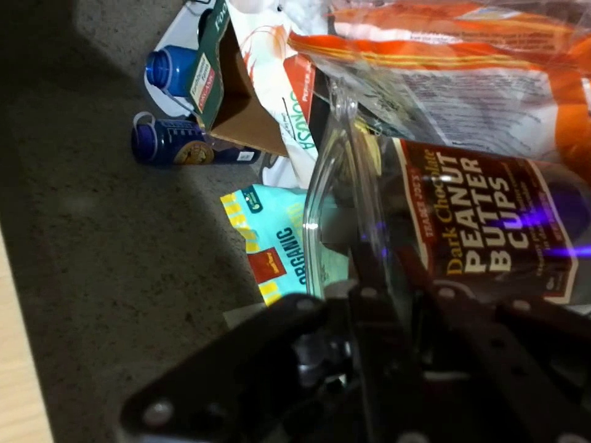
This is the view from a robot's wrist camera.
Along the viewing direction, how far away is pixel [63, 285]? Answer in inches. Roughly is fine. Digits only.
26

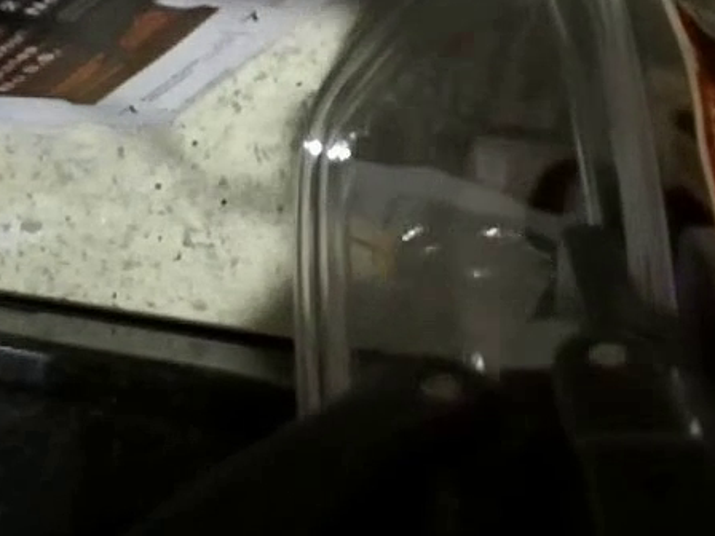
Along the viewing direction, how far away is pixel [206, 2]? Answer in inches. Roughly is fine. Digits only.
14

